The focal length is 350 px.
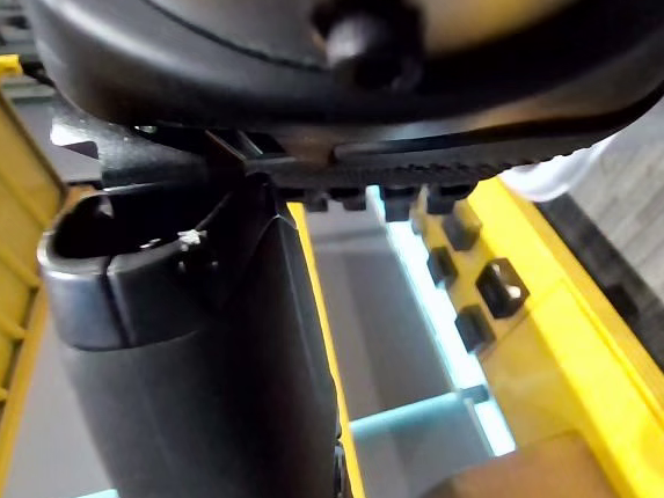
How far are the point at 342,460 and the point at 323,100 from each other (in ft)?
0.379

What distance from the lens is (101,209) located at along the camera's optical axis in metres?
0.069

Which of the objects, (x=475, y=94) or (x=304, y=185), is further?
(x=304, y=185)

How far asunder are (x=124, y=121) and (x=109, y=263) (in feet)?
0.087

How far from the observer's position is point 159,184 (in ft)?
0.214

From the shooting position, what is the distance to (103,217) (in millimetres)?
68

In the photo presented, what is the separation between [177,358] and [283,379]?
0.024 m

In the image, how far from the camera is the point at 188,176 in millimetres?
64

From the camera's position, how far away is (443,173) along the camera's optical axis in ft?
0.249

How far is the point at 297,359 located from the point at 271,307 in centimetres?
1.6

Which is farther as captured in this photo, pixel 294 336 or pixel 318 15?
pixel 294 336

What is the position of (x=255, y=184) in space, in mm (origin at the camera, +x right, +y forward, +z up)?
(-16, 72, 13)

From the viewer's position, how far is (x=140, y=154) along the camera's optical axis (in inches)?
2.50

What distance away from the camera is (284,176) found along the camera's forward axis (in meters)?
0.082

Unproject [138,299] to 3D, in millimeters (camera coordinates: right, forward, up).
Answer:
(-29, 53, -8)

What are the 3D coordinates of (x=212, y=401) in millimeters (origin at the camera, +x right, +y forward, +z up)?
(-20, 61, -26)

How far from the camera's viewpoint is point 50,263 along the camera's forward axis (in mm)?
56

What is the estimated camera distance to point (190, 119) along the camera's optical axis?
5.7 cm

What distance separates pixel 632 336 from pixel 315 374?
736mm

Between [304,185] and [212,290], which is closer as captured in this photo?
[212,290]

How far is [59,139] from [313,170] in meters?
0.050
